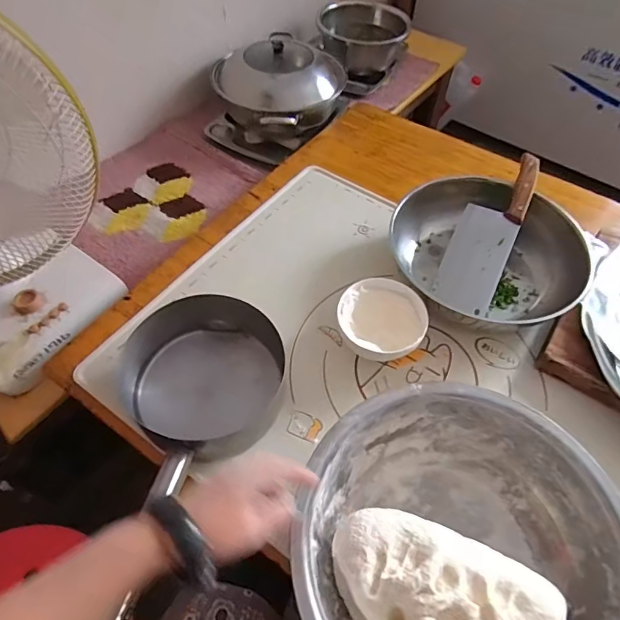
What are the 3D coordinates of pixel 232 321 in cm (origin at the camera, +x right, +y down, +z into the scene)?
(-11.9, 1.7, 70.2)

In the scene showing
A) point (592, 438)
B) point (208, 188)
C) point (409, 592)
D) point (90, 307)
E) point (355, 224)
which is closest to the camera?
point (409, 592)

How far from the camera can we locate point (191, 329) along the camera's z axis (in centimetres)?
67.8

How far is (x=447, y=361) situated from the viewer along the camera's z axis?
68.6 cm

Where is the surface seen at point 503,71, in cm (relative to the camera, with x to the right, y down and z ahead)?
(71.2, -87.6, 168.4)

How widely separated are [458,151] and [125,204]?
727mm

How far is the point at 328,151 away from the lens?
97.4cm

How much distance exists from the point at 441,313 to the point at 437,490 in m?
0.258

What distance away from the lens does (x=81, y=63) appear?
956 millimetres

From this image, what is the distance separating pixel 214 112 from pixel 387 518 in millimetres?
1018

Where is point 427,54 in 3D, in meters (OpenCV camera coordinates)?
(0.354, -0.771, 1.383)

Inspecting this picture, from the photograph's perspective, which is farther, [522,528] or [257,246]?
[257,246]

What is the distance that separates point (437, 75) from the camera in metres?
1.402

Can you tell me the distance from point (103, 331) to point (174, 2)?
0.810 meters

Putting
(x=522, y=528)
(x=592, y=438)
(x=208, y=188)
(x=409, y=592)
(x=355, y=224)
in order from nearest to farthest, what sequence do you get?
(x=409, y=592)
(x=522, y=528)
(x=592, y=438)
(x=355, y=224)
(x=208, y=188)

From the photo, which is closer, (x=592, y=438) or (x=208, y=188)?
(x=592, y=438)

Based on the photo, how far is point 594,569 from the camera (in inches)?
19.10

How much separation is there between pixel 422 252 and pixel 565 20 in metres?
1.260

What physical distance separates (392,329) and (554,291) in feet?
0.889

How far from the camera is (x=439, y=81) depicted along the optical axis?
4.736 feet

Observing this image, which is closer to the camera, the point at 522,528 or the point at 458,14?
the point at 522,528

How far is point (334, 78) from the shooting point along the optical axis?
1.063 metres

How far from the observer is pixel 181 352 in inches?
25.87
